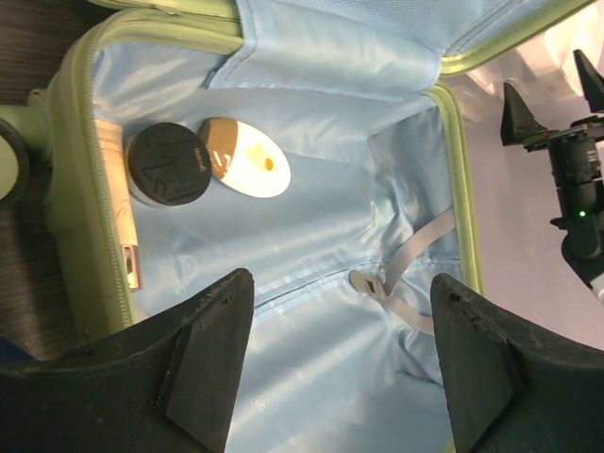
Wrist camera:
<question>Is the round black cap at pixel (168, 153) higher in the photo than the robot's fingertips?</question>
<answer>Yes.</answer>
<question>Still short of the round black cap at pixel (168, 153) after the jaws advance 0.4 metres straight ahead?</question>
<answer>No.</answer>
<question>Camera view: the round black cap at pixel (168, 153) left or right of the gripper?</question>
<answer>The answer is left.</answer>
